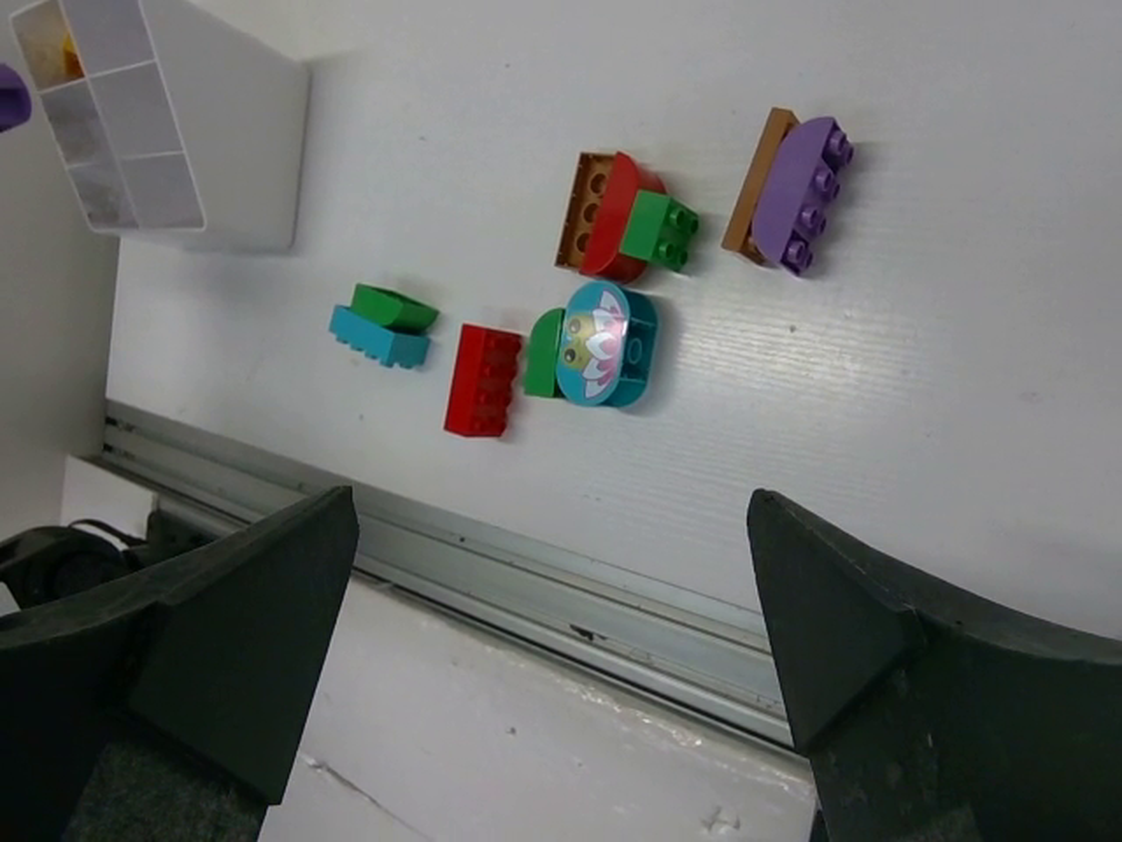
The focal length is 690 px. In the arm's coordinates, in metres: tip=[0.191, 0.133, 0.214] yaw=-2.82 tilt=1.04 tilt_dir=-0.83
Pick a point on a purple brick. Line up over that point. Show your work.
Purple brick: pixel (800, 185)
Spot straight below the gripper: (816, 472)
Offset right in the image ≈ 0.005 m (measured parallel to the ground, though from here the point appears left of the landing spot)
Offset up in the image ≈ 0.120 m
Image right, in the arm's axes = (cos(yaw), sin(yaw)) = (cos(-2.82), sin(-2.82)) = (-0.949, -0.316)
Image up, in the arm's axes = (-sin(yaw), cos(yaw)) = (0.316, -0.949)
Move = offset right × image right + offset up × image up = 0.005 × (-0.949, -0.316) + 0.120 × (0.316, -0.949) = (0.033, -0.115) m
New position = tip + move = (0.191, 0.133) + (0.033, -0.115) = (0.224, 0.018) m
Distance to move = √(0.033² + (-0.115)²) = 0.120 m
Already lined up (within 0.02 m)? 0.120 ≥ 0.02, so no
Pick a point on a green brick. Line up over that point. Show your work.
Green brick: pixel (660, 232)
Spot straight below the gripper: (816, 472)
Offset right in the image ≈ -0.062 m
Offset up in the image ≈ 0.112 m
Image right, in the arm's axes = (cos(yaw), sin(yaw)) = (cos(-2.82), sin(-2.82)) = (-0.949, -0.316)
Image up, in the arm's axes = (-sin(yaw), cos(yaw)) = (0.316, -0.949)
Move = offset right × image right + offset up × image up = -0.062 × (-0.949, -0.316) + 0.112 × (0.316, -0.949) = (0.094, -0.087) m
New position = tip + move = (0.191, 0.133) + (0.094, -0.087) = (0.285, 0.046) m
Distance to move = √(0.094² + (-0.087)²) = 0.128 m
Already lined up (within 0.02 m)? 0.128 ≥ 0.02, so no
